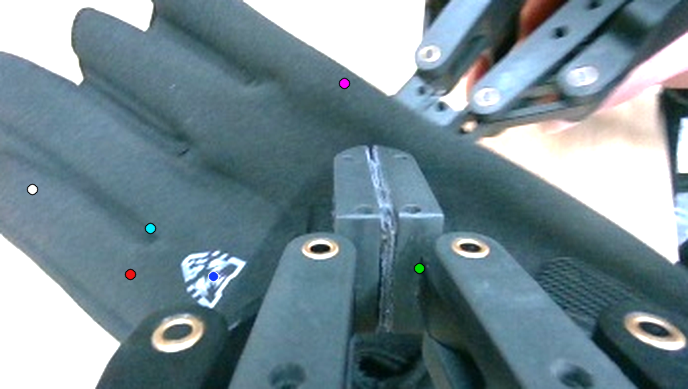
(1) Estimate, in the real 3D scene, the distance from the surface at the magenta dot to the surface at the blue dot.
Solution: 0.074 m
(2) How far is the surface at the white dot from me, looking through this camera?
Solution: 0.136 m
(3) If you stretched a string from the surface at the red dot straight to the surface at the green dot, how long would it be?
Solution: 0.085 m
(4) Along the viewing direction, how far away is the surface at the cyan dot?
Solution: 0.139 m
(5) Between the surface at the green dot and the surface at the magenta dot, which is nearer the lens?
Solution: The surface at the green dot
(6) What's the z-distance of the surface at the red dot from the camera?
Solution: 0.122 m
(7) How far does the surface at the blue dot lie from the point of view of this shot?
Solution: 0.130 m
